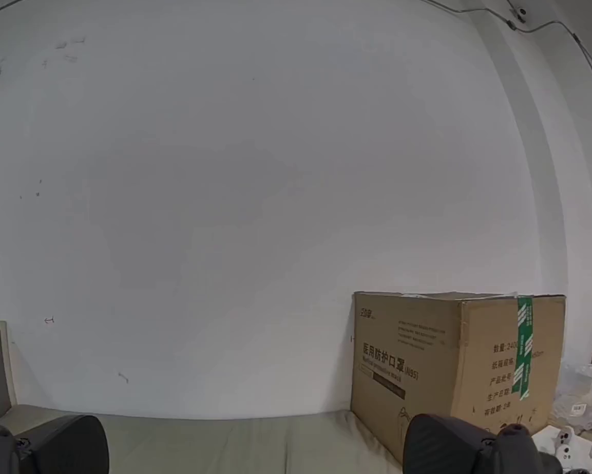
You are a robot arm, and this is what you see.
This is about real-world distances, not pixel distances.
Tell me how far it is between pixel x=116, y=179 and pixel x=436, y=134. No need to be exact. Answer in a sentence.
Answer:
That's roughly 1.52 meters.
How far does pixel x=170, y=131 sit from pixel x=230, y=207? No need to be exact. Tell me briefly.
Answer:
Estimated: 0.43 meters.
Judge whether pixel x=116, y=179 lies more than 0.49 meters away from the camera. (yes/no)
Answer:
Yes
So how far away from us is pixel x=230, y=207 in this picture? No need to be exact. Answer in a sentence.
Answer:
It's roughly 1.11 meters from the lens.
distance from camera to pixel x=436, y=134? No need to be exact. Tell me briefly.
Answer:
Approximately 1.38 meters.
